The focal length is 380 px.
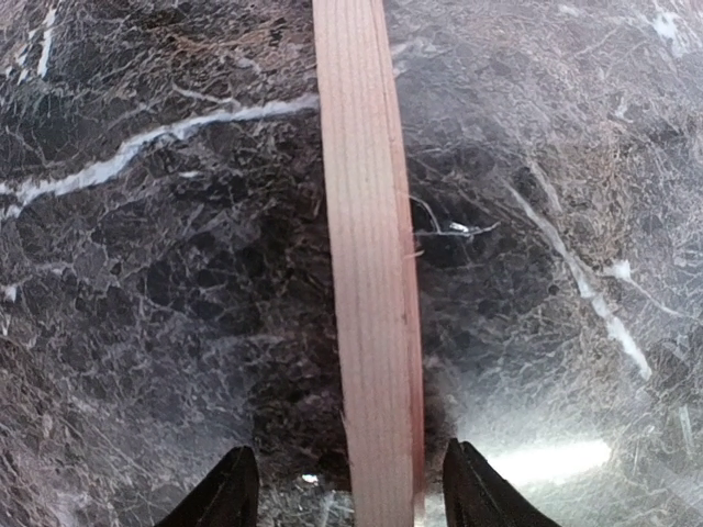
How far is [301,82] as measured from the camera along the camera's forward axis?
4.01 inches

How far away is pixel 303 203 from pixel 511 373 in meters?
0.077

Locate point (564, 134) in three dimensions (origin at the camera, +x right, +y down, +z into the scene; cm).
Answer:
(6.8, -4.0, 9.8)

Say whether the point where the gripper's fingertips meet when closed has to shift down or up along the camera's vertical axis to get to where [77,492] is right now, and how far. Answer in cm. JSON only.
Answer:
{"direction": "down", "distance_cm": 4.0}

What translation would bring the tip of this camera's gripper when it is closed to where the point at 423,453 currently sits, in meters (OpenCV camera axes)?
(0.020, -0.001, 0.003)

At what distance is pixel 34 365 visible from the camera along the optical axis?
0.358 ft

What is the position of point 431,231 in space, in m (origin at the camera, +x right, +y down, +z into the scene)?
(0.024, -0.009, 0.100)

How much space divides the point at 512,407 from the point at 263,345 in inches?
3.00

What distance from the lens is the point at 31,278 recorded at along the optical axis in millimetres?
108

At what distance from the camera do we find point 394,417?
0.265ft

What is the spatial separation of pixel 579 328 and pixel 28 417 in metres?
0.209

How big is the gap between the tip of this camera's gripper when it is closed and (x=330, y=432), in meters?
0.013

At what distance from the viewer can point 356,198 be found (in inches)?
3.20

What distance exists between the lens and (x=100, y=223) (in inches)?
4.17

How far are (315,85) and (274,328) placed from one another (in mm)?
71

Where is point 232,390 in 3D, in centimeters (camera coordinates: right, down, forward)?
(-3.2, 3.7, 10.4)

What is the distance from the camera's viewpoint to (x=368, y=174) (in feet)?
0.266

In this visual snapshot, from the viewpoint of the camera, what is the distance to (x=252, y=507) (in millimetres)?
86

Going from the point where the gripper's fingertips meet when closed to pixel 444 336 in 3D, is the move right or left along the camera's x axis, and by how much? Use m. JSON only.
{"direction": "right", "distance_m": 0.026}

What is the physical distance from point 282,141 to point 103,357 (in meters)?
0.091

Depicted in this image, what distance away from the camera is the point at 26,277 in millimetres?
109

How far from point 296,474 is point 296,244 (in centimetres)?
7.0
